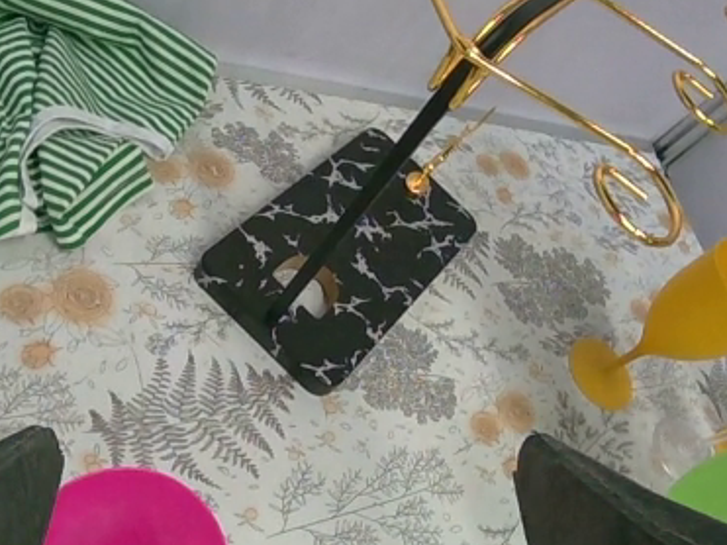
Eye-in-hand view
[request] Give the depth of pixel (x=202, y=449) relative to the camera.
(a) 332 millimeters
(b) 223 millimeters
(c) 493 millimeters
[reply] c
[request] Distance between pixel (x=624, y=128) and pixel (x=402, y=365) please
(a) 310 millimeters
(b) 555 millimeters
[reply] b
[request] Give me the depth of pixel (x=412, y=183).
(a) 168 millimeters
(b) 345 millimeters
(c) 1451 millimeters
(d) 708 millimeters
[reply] d
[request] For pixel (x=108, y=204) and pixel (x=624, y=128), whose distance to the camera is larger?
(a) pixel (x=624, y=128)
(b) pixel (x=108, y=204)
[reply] a
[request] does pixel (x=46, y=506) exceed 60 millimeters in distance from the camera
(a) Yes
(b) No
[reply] a
